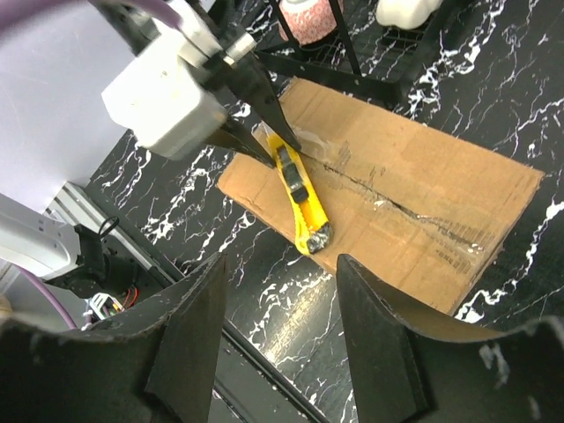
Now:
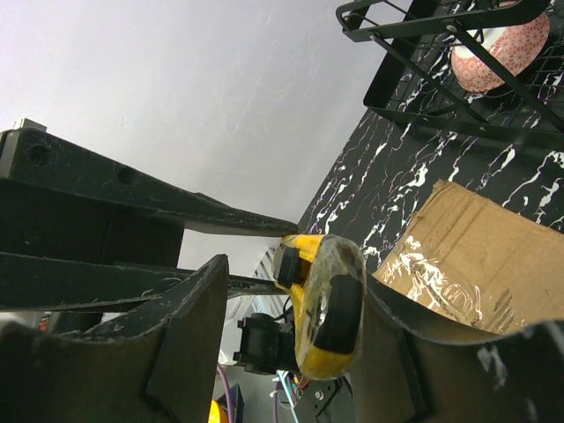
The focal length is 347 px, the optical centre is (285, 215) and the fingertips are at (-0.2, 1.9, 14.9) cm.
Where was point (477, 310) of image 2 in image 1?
[326, 157]
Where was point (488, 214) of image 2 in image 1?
[332, 97]
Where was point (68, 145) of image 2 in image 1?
out of view
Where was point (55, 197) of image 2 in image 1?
out of view
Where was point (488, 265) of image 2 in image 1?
[331, 127]
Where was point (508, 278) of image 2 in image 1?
[345, 133]
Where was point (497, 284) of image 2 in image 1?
[338, 137]
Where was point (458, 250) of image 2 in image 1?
[312, 122]
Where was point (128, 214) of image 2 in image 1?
out of view
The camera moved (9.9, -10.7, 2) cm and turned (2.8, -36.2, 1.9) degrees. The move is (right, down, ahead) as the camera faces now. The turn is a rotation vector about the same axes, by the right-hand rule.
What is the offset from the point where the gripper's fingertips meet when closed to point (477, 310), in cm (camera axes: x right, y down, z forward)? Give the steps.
Same point in image 1: (326, 157)
Lens distortion: small
Corrected for the turn = (326, 157) rotated by (-2.8, 36.2, -1.9) degrees = (603, 151)
Parallax in y = 151 - 310 = -159 px
Pixels from centre = 151 - 215 = -64 px
Depth = (focal length * move down - pixels from centre * move ahead) / parallax = (347 * (-10.7) - (-64) * 2) / (-159) = (-3712.9 - (-128)) / (-159) = -3584.9 / (-159) = 22.5 cm
Right of the camera ≈ 12.6 cm
Down from the camera ≈ 6.3 cm
Offset = (right, down, depth) - fingertips = (12.6, 6.3, 22.5) - (-0.2, 1.9, 14.9) = (12.8, 4.4, 7.6) cm
Is that point where the fingertips would close? no
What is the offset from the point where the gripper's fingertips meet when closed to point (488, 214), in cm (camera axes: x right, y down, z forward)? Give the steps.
Same point in image 1: (332, 97)
Lens distortion: small
Corrected for the turn = (332, 97) rotated by (-2.8, 36.2, -1.9) degrees = (609, 71)
Parallax in y = 71 - 214 = -143 px
Pixels from centre = 71 - 215 = -144 px
Depth = (focal length * move down - pixels from centre * move ahead) / parallax = (347 * (-10.7) - (-144) * 2) / (-143) = (-3712.9 - (-288)) / (-143) = -3424.9 / (-143) = 24.0 cm
Right of the camera ≈ 14.3 cm
Down from the camera ≈ 0.0 cm
Offset = (right, down, depth) - fingertips = (14.3, 0.0, 24.0) - (-0.2, 1.9, 14.9) = (14.5, -1.9, 9.1) cm
Is that point where the fingertips would close? no
